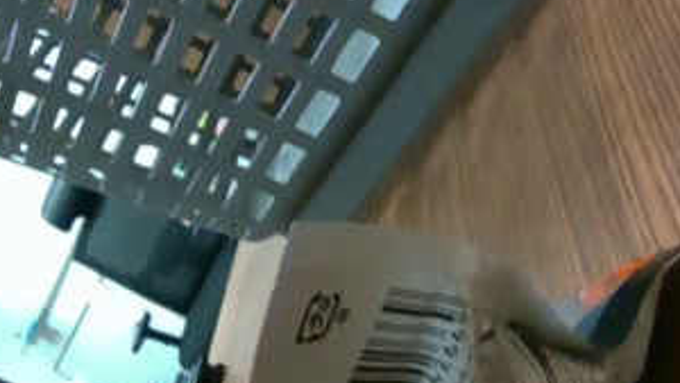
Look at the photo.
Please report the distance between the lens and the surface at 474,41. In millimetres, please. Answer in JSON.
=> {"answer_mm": 371}
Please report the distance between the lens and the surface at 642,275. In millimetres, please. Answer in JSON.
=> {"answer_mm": 178}
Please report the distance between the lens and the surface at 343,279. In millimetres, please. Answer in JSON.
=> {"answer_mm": 98}
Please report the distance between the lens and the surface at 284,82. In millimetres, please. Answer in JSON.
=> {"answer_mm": 379}
